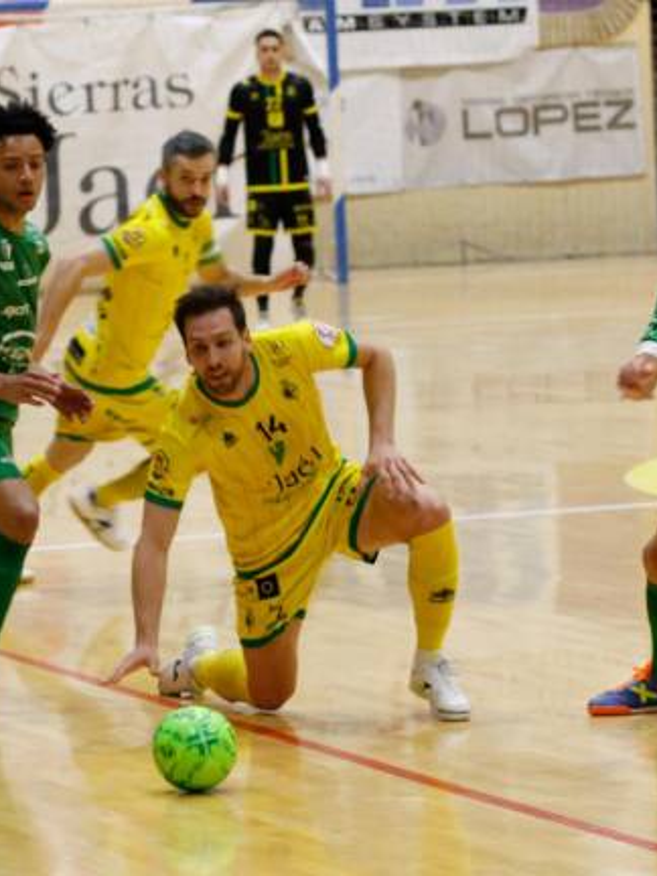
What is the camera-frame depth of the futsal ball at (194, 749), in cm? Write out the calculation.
Edge pixels: (194, 705), (194, 793)
Real size across the line of sight: about 23.8 cm
Apparent size = 793 - 705 = 88 px
Focal length: about 3900 px
Depth = focal length * real size / apparent size = 3900 * 23.8 / 88 = 1054.8 cm
